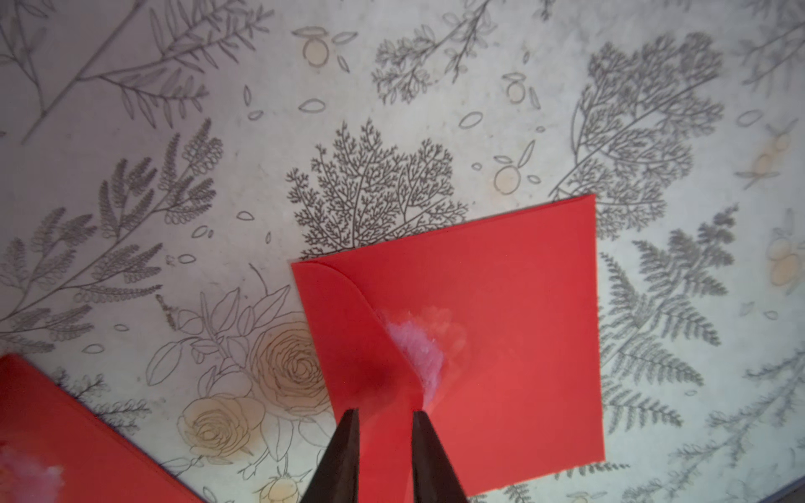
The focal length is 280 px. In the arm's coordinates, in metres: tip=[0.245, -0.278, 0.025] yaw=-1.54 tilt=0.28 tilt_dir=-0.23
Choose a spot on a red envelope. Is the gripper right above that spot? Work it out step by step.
Red envelope: pixel (501, 305)
Spot straight below the gripper: (390, 395)
Error right in the image ≈ 0.042 m
Error up in the image ≈ 0.032 m
Image right, in the arm's axes = (cos(yaw), sin(yaw)) = (cos(-1.54), sin(-1.54)) = (0.031, -1.000)
Image up, in the arm's axes = (-sin(yaw), cos(yaw)) = (1.000, 0.031)
Move = error right · image right + error up · image up = 0.042 · (0.031, -1.000) + 0.032 · (1.000, 0.031) = (0.033, -0.041) m
Target = tip + move = (0.245, -0.278) + (0.033, -0.041) = (0.278, -0.319) m
Length of the move = √(0.033² + (-0.041)²) = 0.053 m
Lined up (within 0.02 m)? 0.053 ≥ 0.02, so no
